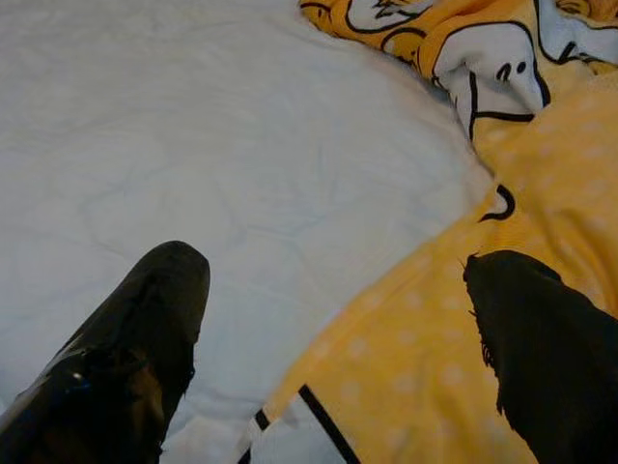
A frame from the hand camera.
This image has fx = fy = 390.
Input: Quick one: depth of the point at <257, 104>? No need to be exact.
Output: about 44 cm
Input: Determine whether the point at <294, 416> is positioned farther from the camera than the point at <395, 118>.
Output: nope
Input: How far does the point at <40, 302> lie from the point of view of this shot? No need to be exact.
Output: about 28 cm
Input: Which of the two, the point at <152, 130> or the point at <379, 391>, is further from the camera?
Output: the point at <152, 130>
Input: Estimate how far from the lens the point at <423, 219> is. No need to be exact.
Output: about 29 cm
